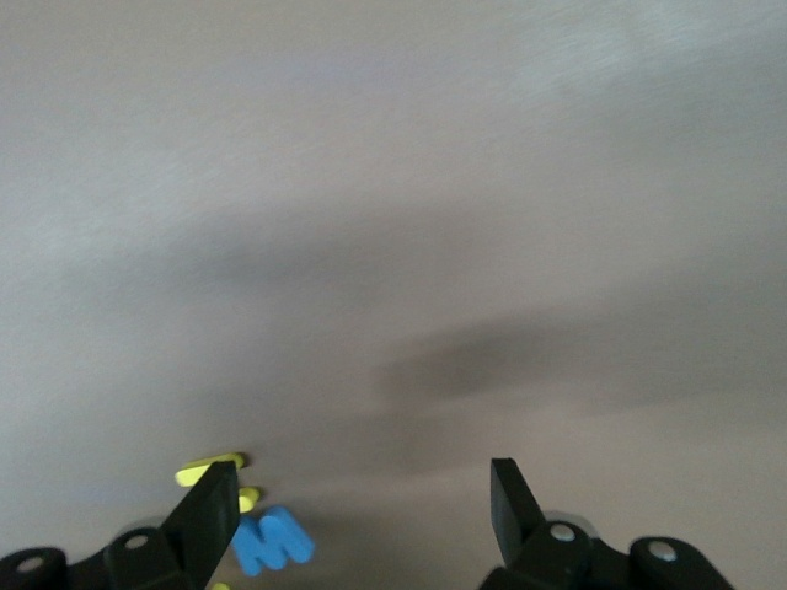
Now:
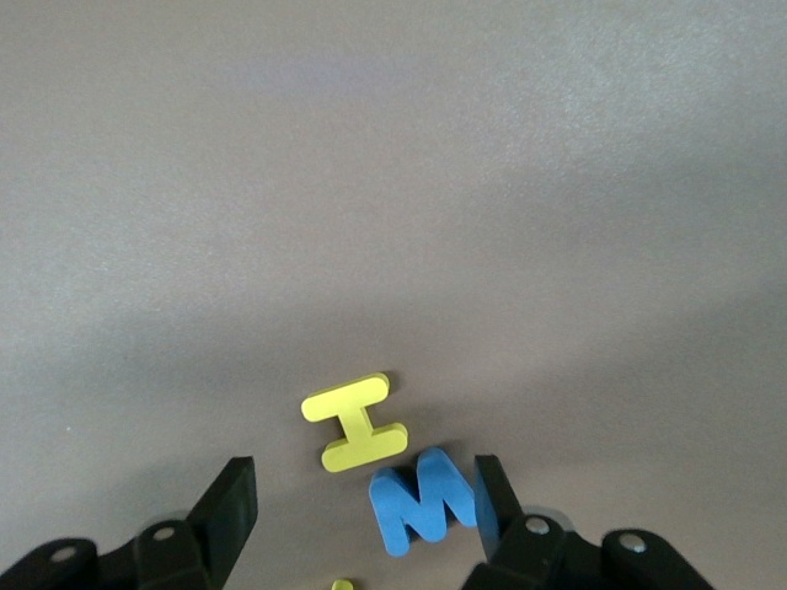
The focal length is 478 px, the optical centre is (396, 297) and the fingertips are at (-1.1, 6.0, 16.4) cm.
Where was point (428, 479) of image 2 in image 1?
[270, 530]
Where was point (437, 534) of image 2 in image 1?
[277, 565]
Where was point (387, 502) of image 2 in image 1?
[242, 541]
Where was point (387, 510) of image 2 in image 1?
[243, 547]
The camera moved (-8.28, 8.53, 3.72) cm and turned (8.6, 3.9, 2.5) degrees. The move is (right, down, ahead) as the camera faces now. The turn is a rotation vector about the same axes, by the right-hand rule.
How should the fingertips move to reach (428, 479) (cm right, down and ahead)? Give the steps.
In image 1: (270, 530)
Lens distortion: small
With the camera's turn undone = (270, 530) rotated by (-8.6, -3.9, -2.5) degrees = (234, 640)
Disparity in x = 234 − 428 = -194 px
Pixels from centre = 234 − 396 = -162 px
Depth = (focal length × move right − pixels from centre × move ahead) / disparity = (478 × (-8.28) − (-162) × 3.72) / (-194) = (-3957.84 − (-602.64)) / (-194) = -3355.2 / (-194) = 17.3 cm
Right of the camera = (x − centre x) × depth / focal length = (428 − 396) × 17.3 / 478 = 1.2 cm
Down from the camera = (y − centre y) × depth / focal length = (479 − 297) × 17.3 / 478 = 6.6 cm
Offset = (right, down, depth) − fingertips = (1.2, 6.6, 17.3) − (-1.1, 6.0, 16.4) = (2.3, 0.6, 0.9) cm
Is that point where the fingertips would close? maybe
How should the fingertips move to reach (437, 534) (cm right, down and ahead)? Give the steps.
In image 1: (277, 565)
Lens distortion: small
With the camera's turn undone = (277, 565) rotated by (-8.6, -3.9, -2.5) degrees = (242, 682)
Disparity in x = 242 − 437 = -195 px
Pixels from centre = 242 − 396 = -154 px
Depth = (focal length × move right − pixels from centre × move ahead) / disparity = (478 × (-8.28) − (-154) × 3.72) / (-195) = (-3957.84 − (-572.88)) / (-195) = -3384.96 / (-195) = 17.4 cm
Right of the camera = (x − centre x) × depth / focal length = (437 − 396) × 17.4 / 478 = 1.5 cm
Down from the camera = (y − centre y) × depth / focal length = (534 − 297) × 17.4 / 478 = 8.6 cm
Offset = (right, down, depth) − fingertips = (1.5, 8.6, 17.4) − (-1.1, 6.0, 16.4) = (2.6, 2.6, 1.0) cm
Is that point where the fingertips would close? no
